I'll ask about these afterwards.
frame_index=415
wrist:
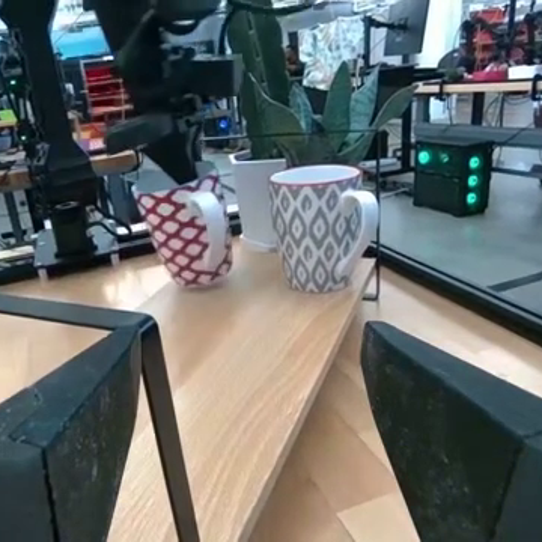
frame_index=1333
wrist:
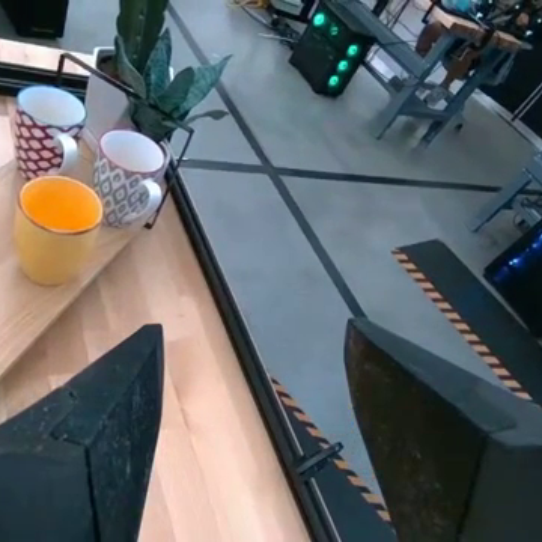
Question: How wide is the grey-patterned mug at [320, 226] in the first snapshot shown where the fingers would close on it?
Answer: 3.4in

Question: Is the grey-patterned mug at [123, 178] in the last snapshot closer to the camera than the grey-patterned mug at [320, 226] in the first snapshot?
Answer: No

